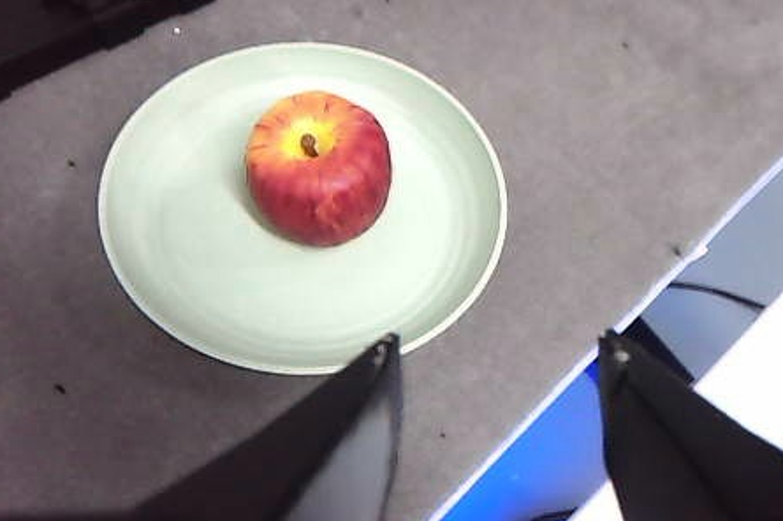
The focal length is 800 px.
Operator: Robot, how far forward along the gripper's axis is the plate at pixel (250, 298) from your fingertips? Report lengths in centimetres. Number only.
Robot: 23.0
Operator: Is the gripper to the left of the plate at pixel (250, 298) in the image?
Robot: No.
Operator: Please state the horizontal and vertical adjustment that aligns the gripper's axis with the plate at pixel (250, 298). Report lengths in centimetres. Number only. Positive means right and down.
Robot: -12.1, 10.9
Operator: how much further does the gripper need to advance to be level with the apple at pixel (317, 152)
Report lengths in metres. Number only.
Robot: 0.240
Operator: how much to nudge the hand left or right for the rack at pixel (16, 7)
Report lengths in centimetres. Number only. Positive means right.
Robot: -26.9
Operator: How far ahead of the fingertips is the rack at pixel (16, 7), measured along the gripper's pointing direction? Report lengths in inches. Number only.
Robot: 13.4
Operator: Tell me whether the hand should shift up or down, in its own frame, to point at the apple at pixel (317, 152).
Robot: down
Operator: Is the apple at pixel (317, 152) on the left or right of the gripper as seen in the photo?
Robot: left
